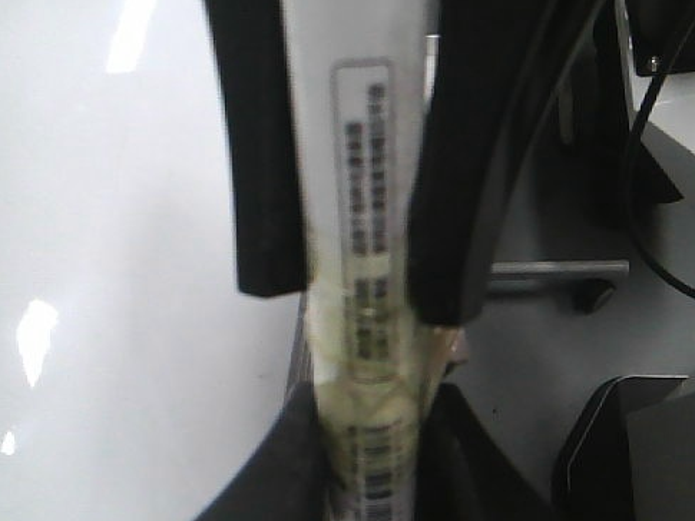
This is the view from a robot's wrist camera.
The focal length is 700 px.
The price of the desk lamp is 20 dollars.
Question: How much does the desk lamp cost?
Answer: The desk lamp costs 20 dollars.

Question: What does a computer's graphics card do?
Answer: It produces the images that are shown on the screen.

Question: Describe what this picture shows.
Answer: Two dark gripper fingers hold a pale, blurry item with dark printed writing, beside a shiny white surface and above a grey floor.

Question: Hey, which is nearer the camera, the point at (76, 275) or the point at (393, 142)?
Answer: point at (393, 142)

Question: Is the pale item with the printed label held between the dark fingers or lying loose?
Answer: It is held between the two dark fingers.

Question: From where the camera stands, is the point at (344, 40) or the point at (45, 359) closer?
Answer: point at (344, 40)

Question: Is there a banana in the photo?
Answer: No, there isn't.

